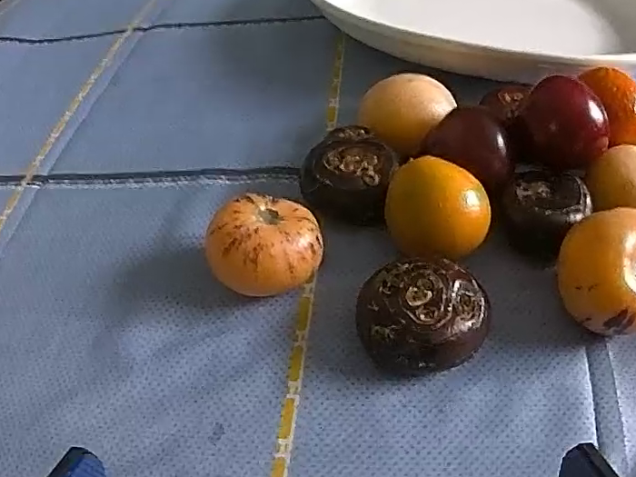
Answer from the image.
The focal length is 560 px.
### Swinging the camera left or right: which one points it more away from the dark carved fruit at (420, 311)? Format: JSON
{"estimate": "left"}

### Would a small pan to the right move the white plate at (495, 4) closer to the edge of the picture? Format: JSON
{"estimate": "no"}

